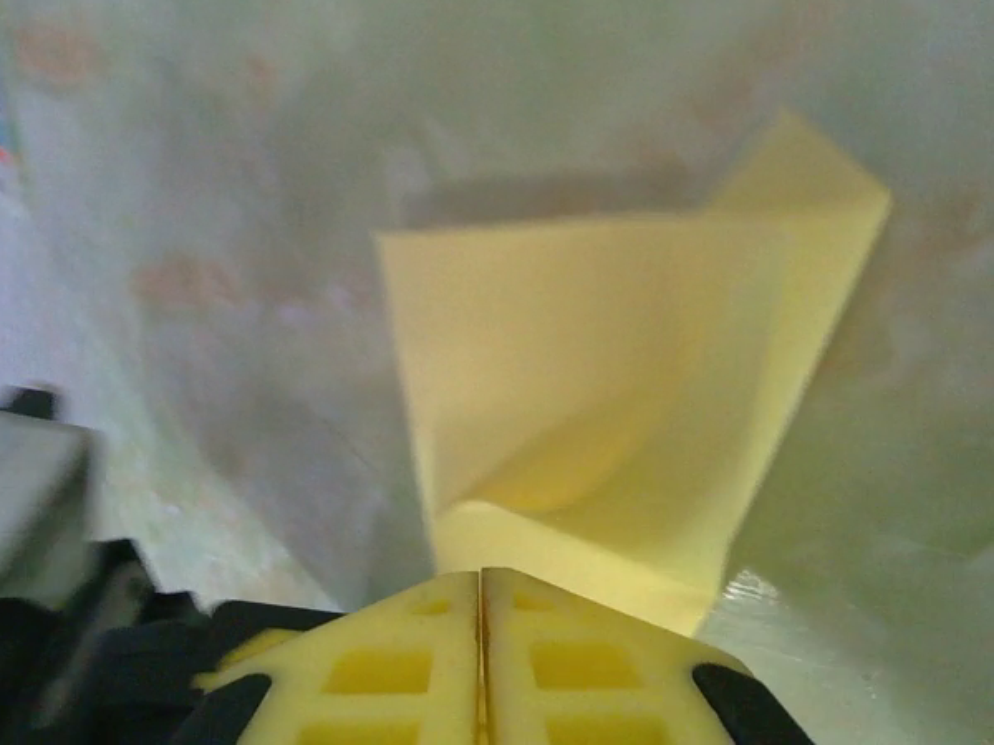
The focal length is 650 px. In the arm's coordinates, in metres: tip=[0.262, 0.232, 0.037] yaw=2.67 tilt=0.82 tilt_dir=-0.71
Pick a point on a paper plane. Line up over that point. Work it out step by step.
Paper plane: at (630, 381)
Spot straight below the gripper: (584, 535)
Offset right in the image ≈ 0.006 m
Offset up in the image ≈ 0.028 m
Image right, in the arm's axes = (cos(yaw), sin(yaw)) = (cos(2.67), sin(2.67)) = (-0.891, 0.454)
Image up, in the arm's axes = (-sin(yaw), cos(yaw)) = (-0.454, -0.891)
Move = offset right * image right + offset up * image up = 0.006 * (-0.891, 0.454) + 0.028 * (-0.454, -0.891) = (-0.018, -0.022) m
Goal = tip + move = (0.262, 0.232) + (-0.018, -0.022) = (0.244, 0.210) m
Distance to move = sqrt((-0.018)^2 + (-0.022)^2) = 0.028 m
Already lined up (within 0.02 m)? 0.028 >= 0.02, so no
